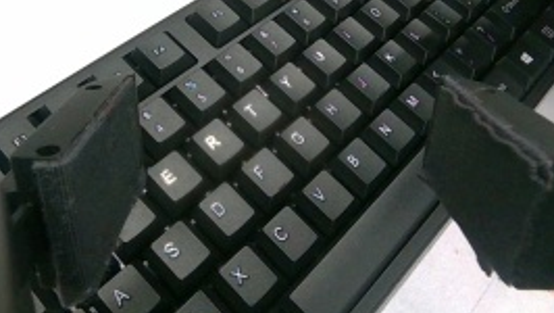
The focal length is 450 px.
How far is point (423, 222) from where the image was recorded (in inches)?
6.25

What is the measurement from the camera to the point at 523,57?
0.199 meters

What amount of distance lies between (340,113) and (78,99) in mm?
97

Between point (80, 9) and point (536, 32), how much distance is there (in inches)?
7.99

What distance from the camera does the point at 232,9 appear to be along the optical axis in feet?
0.606

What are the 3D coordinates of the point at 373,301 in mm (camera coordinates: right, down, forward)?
(30, 45, 144)

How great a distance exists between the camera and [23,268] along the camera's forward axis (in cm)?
6.3

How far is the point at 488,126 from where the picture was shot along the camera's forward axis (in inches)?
2.86

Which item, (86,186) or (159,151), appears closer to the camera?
(86,186)

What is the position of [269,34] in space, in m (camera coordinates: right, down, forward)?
(-0.003, -0.047, 0.175)

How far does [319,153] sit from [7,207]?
0.339 feet

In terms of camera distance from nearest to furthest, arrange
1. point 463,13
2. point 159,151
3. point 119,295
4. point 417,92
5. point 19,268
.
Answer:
point 19,268 < point 119,295 < point 159,151 < point 417,92 < point 463,13

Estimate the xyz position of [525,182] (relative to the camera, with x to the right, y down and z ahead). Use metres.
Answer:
(0.036, 0.004, 0.066)

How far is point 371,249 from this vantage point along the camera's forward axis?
147 millimetres

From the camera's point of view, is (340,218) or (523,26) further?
(523,26)

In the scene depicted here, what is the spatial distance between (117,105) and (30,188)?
0.028 meters

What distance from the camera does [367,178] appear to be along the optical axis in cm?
15.5

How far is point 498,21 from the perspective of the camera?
0.674ft

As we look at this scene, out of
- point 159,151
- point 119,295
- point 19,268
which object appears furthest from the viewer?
point 159,151

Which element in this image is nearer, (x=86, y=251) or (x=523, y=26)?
(x=86, y=251)

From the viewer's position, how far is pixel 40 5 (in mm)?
187

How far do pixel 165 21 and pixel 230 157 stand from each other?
64mm

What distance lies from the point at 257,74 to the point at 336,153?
41 millimetres
